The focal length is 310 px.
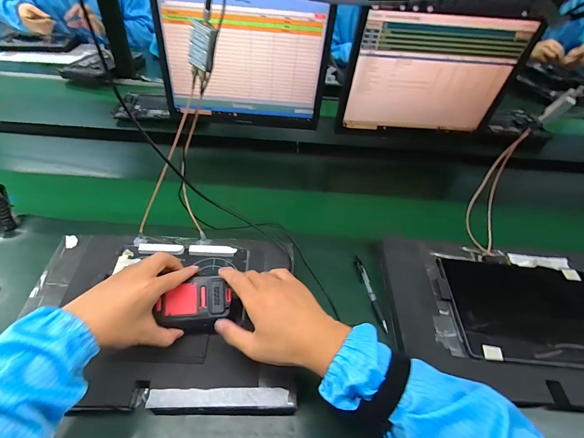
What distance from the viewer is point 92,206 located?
711 mm

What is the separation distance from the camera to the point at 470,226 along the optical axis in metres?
0.59

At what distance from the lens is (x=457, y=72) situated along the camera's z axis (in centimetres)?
69.9

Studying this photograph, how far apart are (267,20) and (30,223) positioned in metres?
0.59

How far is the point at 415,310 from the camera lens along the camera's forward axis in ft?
1.61

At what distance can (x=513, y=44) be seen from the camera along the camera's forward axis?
0.65 m

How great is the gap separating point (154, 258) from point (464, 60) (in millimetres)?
709

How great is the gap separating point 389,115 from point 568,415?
622 millimetres

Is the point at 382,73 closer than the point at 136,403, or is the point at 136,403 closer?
the point at 136,403

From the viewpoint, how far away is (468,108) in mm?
764

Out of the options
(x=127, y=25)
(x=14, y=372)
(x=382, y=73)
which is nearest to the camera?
(x=14, y=372)

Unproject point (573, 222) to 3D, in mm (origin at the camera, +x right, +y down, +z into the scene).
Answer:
(552, 9, 647)

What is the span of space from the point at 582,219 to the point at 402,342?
461mm

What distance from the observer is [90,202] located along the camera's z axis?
707mm

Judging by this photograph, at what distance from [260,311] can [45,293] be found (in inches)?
13.45

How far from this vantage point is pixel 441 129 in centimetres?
80.3

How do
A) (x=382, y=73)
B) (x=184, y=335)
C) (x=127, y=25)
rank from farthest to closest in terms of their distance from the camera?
(x=127, y=25), (x=382, y=73), (x=184, y=335)

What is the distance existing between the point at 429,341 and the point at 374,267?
0.14 meters

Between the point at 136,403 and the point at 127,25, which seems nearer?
the point at 136,403

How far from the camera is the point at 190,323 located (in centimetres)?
42.1

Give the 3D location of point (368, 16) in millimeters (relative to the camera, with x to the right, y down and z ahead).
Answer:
(143, -382, 614)

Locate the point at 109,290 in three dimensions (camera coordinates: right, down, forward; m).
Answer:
(-0.206, 0.081, 0.341)
